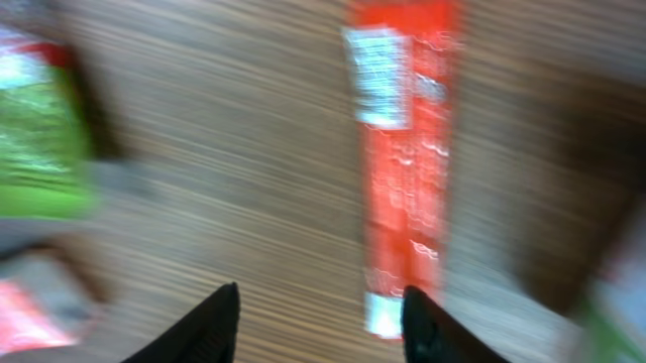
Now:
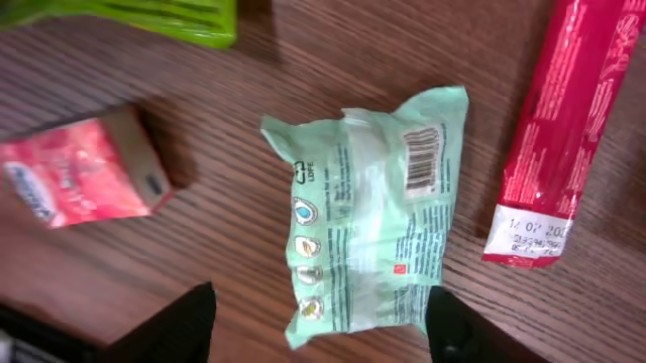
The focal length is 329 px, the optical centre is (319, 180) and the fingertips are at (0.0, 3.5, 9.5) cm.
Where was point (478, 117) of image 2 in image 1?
[331, 218]
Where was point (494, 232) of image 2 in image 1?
[371, 316]
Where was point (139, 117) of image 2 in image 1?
[54, 252]
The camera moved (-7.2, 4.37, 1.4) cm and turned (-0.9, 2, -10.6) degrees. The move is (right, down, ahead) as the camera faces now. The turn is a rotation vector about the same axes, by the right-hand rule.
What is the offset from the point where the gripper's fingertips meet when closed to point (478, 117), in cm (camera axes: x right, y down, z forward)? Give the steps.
Match in image 1: (331, 218)
Lens distortion: small
With the camera's turn undone = (331, 218) rotated by (0.9, -2, 10.6) degrees = (313, 213)
Disparity in x = 313 − 478 = -165 px
Pixels from centre = 313 − 319 = -6 px
Depth = (focal length × move right − pixels from centre × move ahead) / disparity = (329 × (-7.2) − (-6) × 1.4) / (-165) = (-2368.8 − (-8.4)) / (-165) = -2360.4 / (-165) = 14.3 cm
Right of the camera = (x − centre x) × depth / focal length = (478 − 319) × 14.3 / 329 = 6.9 cm
Down from the camera = (y − centre y) × depth / focal length = (117 − 180) × 14.3 / 329 = -2.7 cm
Offset = (right, down, depth) − fingertips = (6.9, -2.7, 14.3) − (0.0, 3.5, 9.5) = (6.9, -6.2, 4.8) cm
Is that point where the fingertips would close? no
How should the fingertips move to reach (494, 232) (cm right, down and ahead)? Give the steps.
Match in image 1: (371, 316)
Lens distortion: small
With the camera's turn undone = (371, 316) rotated by (0.9, -2, 10.6) degrees = (334, 316)
Disparity in x = 334 − 494 = -160 px
Pixels from centre = 334 − 319 = 15 px
Depth = (focal length × move right − pixels from centre × move ahead) / disparity = (329 × (-7.2) − 15 × 1.4) / (-160) = (-2368.8 − 21) / (-160) = -2389.8 / (-160) = 14.9 cm
Right of the camera = (x − centre x) × depth / focal length = (494 − 319) × 14.9 / 329 = 7.9 cm
Down from the camera = (y − centre y) × depth / focal length = (232 − 180) × 14.9 / 329 = 2.4 cm
Offset = (right, down, depth) − fingertips = (7.9, 2.4, 14.9) − (0.0, 3.5, 9.5) = (7.9, -1.1, 5.4) cm
Is that point where the fingertips would close? no
